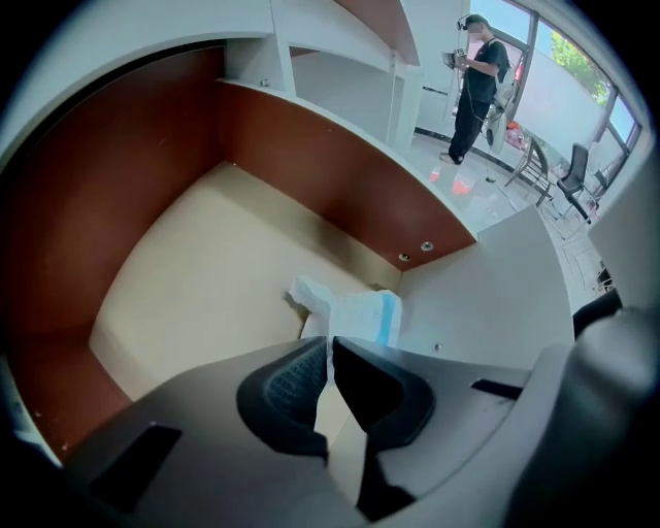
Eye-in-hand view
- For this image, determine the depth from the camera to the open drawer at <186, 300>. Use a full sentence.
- The distance from the camera to the open drawer at <186, 300> is 4.9 inches.
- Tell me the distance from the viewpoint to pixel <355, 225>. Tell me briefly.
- Measured from the camera, pixel <355, 225> is 6.7 inches away.
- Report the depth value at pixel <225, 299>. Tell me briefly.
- The distance between the lens and pixel <225, 299> is 5.5 inches.
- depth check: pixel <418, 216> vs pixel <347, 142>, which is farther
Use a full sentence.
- Seen from the camera, of pixel <418, 216> and pixel <347, 142> the further one is pixel <418, 216>.
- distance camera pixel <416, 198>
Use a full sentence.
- In this image, the depth of pixel <416, 198> is roughly 4.4 inches.
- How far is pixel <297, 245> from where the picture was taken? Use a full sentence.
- Relative to the camera, pixel <297, 245> sits at a depth of 7.0 inches.
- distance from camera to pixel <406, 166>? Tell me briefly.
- Pixel <406, 166> lies at roughly 3.8 inches from the camera.
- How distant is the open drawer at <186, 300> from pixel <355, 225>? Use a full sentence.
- The open drawer at <186, 300> lies at a distance from pixel <355, 225> of about 7.8 inches.
